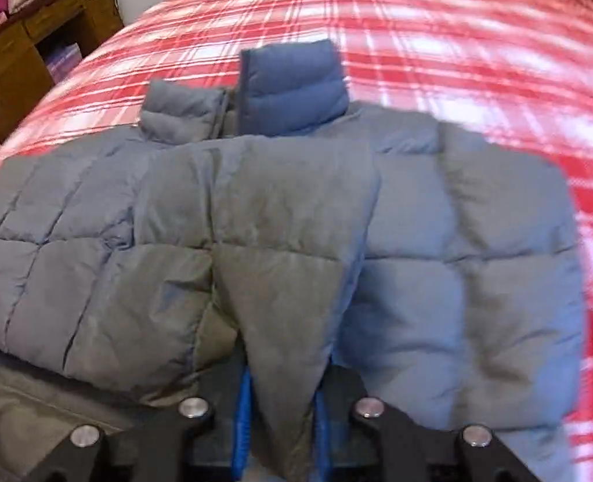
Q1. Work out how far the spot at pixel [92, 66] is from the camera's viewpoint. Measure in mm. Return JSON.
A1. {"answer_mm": 567}

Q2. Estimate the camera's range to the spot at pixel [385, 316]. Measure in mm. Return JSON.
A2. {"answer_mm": 170}

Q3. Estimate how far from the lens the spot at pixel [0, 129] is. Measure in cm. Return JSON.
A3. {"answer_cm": 120.8}

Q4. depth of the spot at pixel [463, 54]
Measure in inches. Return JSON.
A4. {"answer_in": 15.5}

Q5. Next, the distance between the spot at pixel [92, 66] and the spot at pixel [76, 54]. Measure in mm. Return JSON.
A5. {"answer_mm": 1467}

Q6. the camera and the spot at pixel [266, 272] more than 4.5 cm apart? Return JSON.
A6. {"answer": true}

